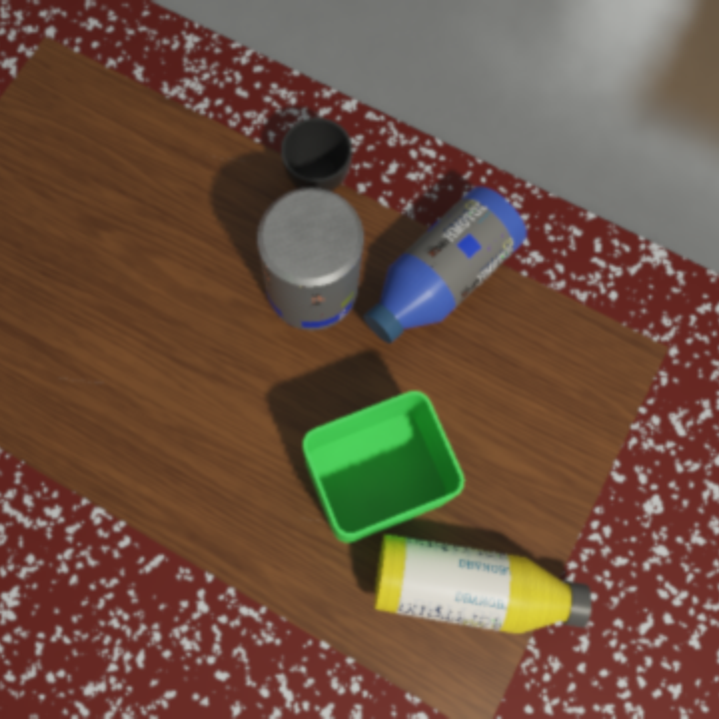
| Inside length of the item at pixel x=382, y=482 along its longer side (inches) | 4 inches |
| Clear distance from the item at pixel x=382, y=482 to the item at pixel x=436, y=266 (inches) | 2 inches |
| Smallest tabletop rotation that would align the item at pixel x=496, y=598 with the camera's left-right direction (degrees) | 8° |
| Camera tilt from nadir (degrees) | 15° |
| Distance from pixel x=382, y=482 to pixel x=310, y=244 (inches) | 8 inches |
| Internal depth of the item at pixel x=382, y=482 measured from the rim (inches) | 3 inches |
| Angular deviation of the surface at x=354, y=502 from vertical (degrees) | 90° |
